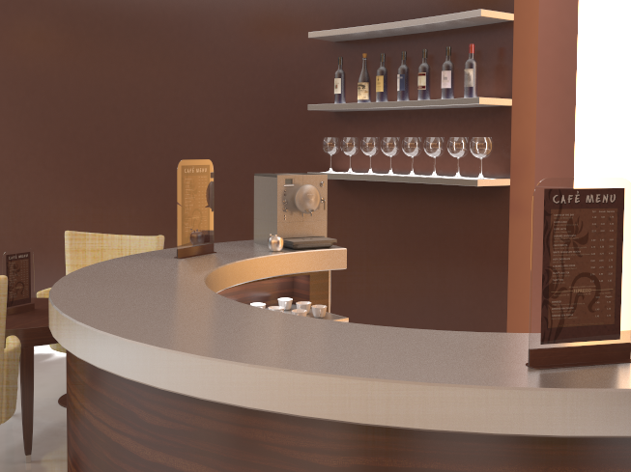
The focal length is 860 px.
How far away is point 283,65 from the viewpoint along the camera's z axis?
570cm

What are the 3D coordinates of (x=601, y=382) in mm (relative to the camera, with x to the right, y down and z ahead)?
(585, 300, 1764)

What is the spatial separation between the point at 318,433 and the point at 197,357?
1.06 ft

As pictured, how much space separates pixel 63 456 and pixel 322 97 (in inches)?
105

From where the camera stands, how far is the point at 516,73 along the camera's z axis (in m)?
4.49

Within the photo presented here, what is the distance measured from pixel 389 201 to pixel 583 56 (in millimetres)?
1444

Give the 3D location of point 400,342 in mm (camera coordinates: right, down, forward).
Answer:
(208, 260, 2111)

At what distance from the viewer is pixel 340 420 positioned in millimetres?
1812

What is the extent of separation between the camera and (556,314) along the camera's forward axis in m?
1.89

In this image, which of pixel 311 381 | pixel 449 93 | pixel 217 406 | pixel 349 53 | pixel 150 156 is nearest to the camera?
pixel 311 381

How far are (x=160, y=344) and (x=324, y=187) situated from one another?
6.96 ft

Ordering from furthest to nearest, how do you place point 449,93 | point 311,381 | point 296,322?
point 449,93, point 296,322, point 311,381

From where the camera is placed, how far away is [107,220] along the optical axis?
6571mm

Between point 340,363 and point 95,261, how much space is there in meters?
3.98

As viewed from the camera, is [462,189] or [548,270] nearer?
[548,270]

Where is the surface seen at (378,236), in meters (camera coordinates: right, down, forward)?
(0.39, 0.00, 5.31)

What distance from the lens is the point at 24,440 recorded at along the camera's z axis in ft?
14.0

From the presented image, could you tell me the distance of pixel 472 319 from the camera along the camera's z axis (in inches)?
190

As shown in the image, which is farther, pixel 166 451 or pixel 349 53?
pixel 349 53

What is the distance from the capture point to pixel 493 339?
7.05 ft

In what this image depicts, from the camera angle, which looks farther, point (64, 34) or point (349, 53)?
point (64, 34)

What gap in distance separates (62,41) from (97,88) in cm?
48

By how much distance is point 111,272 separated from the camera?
10.5 ft
